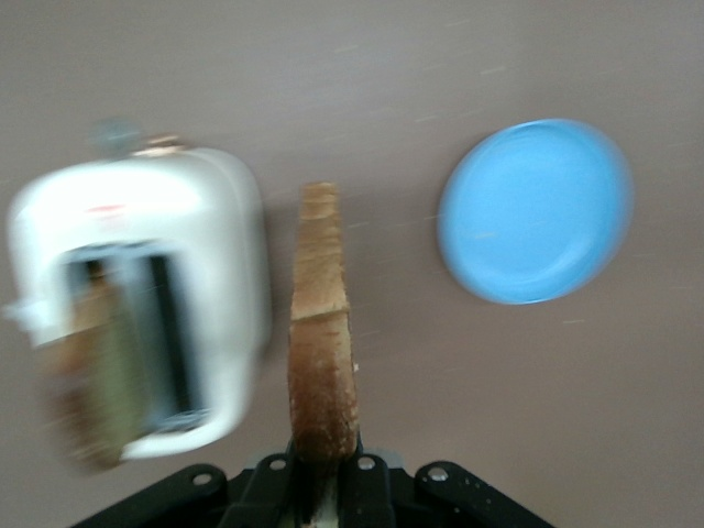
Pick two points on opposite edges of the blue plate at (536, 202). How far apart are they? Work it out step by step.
Actual size ≈ 19.8 cm
Opposite edges: (535, 121), (535, 301)
Size in the image = 301 - 121 = 180 px
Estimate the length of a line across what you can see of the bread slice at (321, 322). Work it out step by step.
Actual size ≈ 1.8 cm
Opposite edges: (290, 326), (348, 320)
Size in the image = sqrt((348 - 290)^2 + (326 - 320)^2) = 58 px
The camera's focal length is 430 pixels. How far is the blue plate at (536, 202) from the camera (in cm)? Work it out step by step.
Depth = focal length * actual size / size in the image = 430 * 19.8 / 180 = 47.3 cm
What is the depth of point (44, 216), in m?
0.266
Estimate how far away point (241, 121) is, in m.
0.413
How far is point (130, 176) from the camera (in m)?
0.269
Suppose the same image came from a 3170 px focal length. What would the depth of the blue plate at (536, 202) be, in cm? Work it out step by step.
Depth = focal length * actual size / size in the image = 3170 * 19.8 / 180 = 348.7 cm
